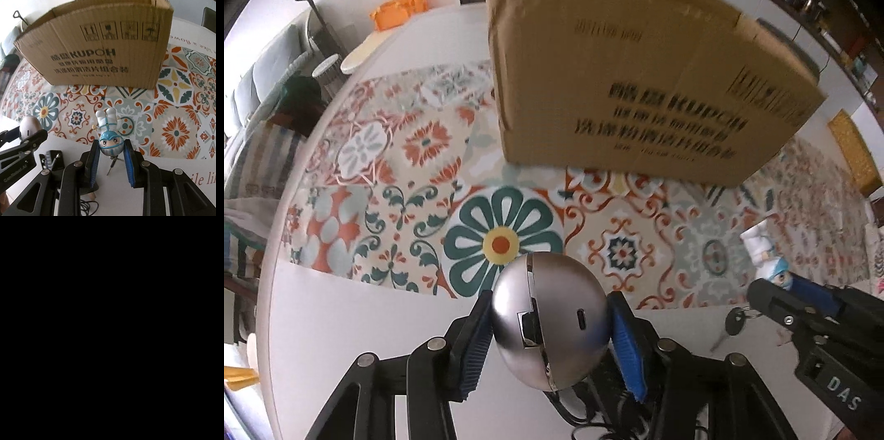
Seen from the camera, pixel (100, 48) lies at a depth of 4.9 in.
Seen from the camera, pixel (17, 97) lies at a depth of 10.9 in.
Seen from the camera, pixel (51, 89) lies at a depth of 9.7 in.
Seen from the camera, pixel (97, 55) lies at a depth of 5.4 in.
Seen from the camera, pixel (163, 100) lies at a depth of 7.2 in.
